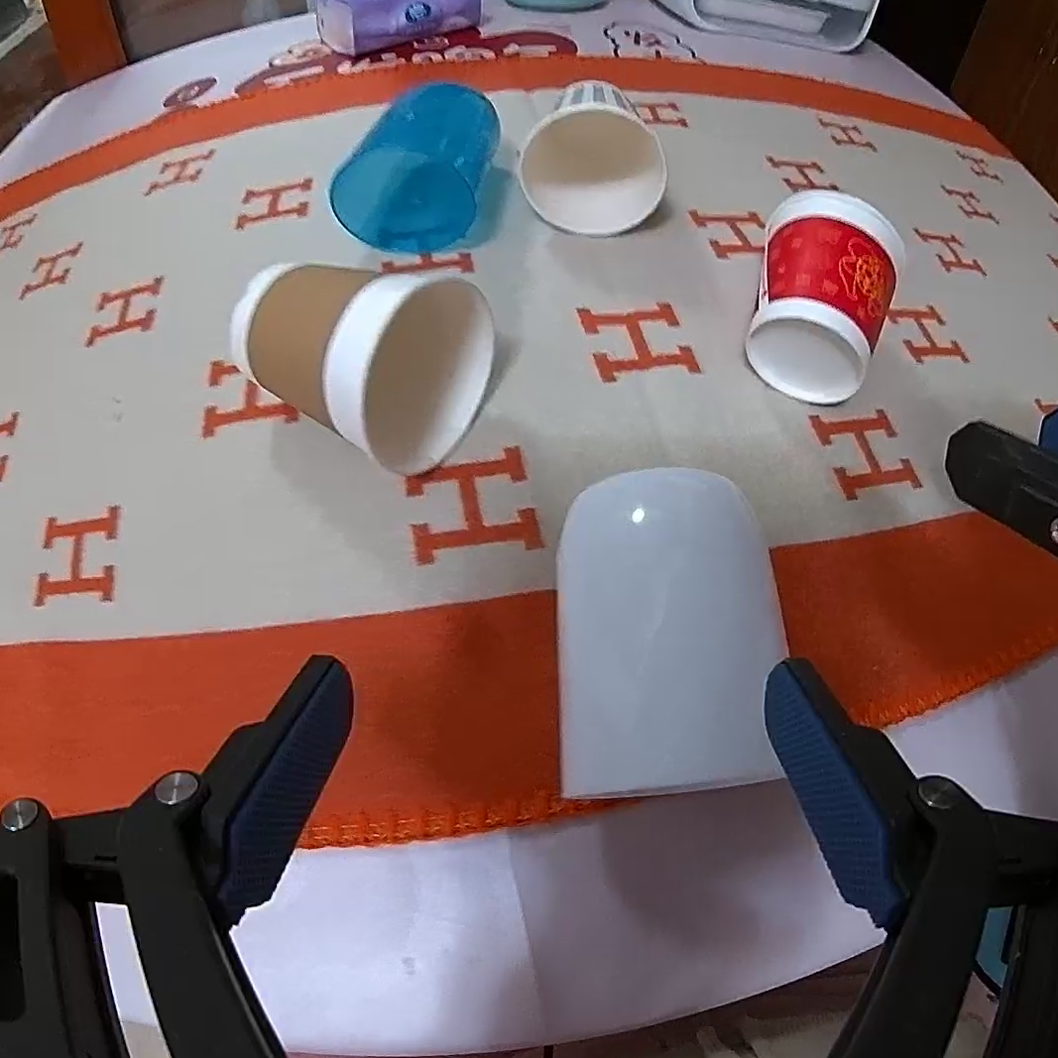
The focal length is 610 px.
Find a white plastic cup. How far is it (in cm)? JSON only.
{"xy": [669, 637], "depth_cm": 14.6}
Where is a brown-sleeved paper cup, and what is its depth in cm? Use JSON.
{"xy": [367, 369], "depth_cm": 16.6}
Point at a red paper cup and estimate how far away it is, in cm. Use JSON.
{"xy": [828, 294], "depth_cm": 20.9}
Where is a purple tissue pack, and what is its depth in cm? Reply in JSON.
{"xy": [402, 12], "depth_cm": 39.8}
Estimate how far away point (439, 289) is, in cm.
18.2
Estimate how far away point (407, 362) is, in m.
0.198
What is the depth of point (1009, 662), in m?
0.199
